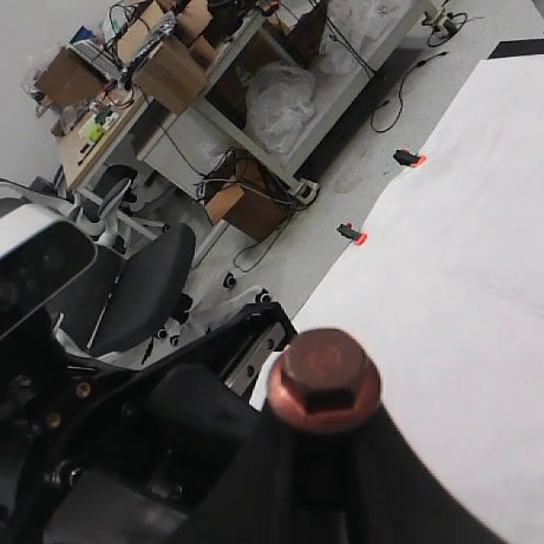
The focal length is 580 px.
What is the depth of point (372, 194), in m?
2.386
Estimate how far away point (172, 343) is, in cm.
275.7
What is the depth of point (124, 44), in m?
2.967
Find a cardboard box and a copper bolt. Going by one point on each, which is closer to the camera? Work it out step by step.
Cardboard box: at (172, 77), depth ≈ 220.4 cm
Copper bolt: at (325, 382), depth ≈ 9.7 cm
Compare the depths: 9.7 < 220.4
Answer: copper bolt
